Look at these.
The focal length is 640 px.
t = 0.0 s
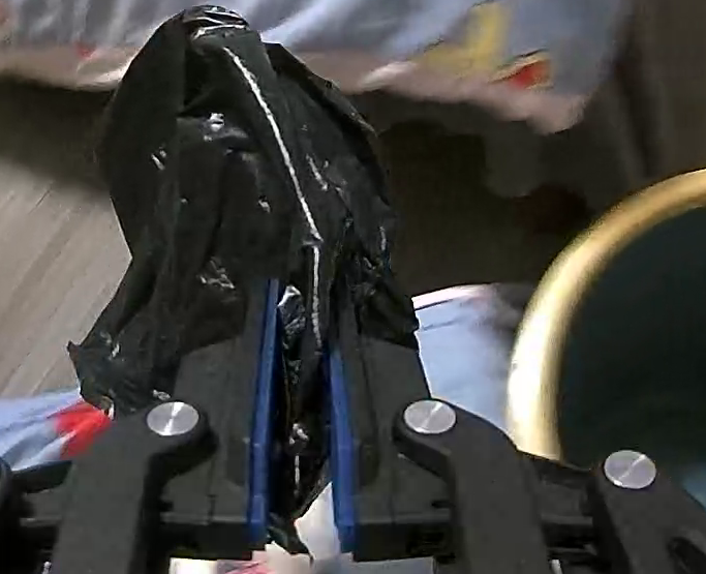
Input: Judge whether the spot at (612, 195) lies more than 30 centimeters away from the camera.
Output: Yep
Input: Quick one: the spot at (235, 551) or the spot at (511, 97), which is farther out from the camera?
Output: The spot at (511, 97)
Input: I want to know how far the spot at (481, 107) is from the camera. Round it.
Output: 31 centimeters
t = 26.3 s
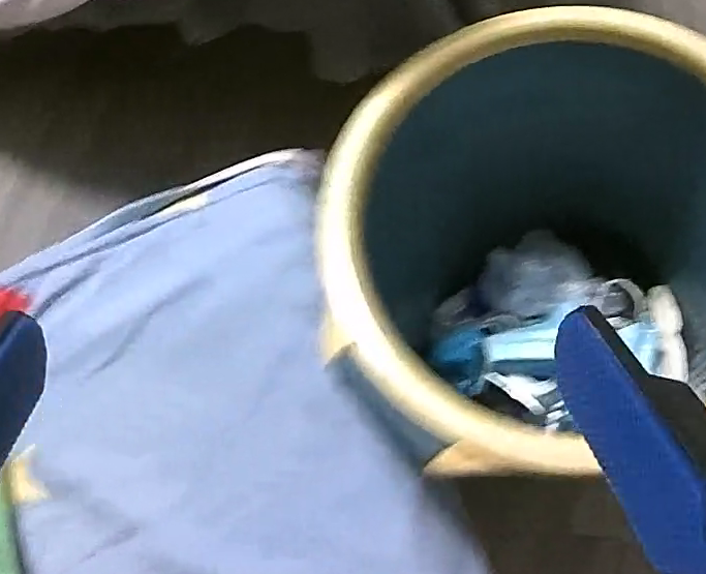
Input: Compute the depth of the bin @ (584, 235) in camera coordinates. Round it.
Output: 48 centimeters
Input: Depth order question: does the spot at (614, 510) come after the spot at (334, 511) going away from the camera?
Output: Yep
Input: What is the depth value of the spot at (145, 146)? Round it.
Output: 72 centimeters
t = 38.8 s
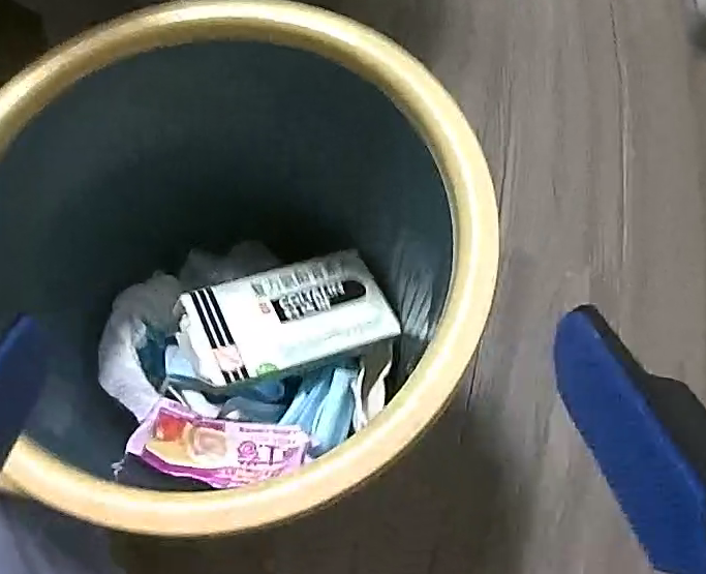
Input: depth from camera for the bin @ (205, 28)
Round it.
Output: 31 centimeters
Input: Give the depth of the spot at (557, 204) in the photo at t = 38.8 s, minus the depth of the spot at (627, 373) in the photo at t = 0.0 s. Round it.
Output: 13 centimeters
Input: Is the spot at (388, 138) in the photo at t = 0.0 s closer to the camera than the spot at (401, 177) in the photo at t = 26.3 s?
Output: Nope
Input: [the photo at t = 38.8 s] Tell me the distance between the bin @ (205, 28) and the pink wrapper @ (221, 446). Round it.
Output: 24 centimeters
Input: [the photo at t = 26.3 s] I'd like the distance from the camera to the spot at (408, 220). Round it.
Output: 39 centimeters
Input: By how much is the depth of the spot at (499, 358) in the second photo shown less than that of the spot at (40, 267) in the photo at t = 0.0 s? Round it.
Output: 38 centimeters
